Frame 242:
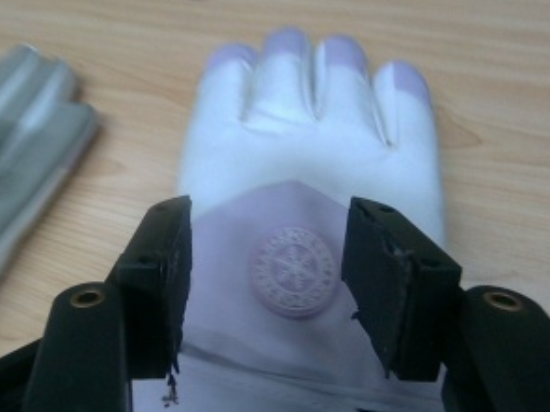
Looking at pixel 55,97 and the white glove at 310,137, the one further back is pixel 55,97.
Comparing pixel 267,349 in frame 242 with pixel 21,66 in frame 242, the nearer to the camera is pixel 267,349 in frame 242.
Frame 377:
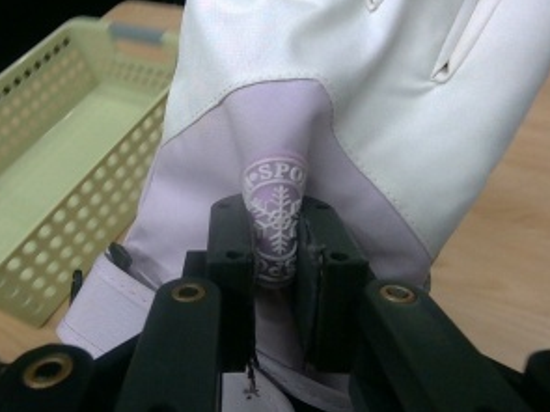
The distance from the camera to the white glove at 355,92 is 97 mm.
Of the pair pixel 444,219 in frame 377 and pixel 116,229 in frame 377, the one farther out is pixel 116,229 in frame 377.
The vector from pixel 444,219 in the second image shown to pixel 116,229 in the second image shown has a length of 294 mm.
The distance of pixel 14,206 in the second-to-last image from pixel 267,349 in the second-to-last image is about 142 mm.
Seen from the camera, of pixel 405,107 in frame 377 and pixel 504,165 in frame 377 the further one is pixel 504,165 in frame 377.
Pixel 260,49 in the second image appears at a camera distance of 93 mm.
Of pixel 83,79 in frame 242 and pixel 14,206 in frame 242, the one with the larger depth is pixel 83,79 in frame 242.
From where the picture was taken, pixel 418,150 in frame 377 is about 110 mm away.
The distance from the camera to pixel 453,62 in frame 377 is 106 mm.
